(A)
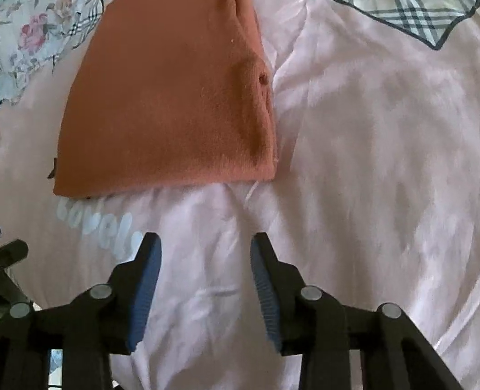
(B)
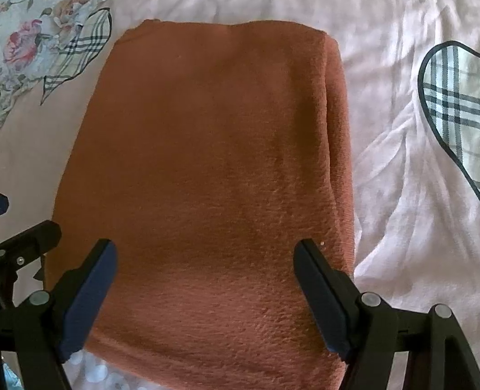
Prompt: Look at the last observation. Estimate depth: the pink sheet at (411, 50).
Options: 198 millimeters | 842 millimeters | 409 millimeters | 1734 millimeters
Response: 198 millimeters

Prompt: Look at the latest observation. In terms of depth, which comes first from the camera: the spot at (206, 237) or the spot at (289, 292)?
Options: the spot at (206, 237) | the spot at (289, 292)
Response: the spot at (289, 292)

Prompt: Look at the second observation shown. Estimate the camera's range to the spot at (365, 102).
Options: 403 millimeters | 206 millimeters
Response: 206 millimeters

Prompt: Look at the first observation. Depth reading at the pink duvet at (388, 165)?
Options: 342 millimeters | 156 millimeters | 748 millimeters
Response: 156 millimeters

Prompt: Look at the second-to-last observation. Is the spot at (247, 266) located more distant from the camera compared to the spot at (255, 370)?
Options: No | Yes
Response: Yes

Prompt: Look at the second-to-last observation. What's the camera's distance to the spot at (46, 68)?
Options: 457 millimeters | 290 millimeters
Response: 457 millimeters

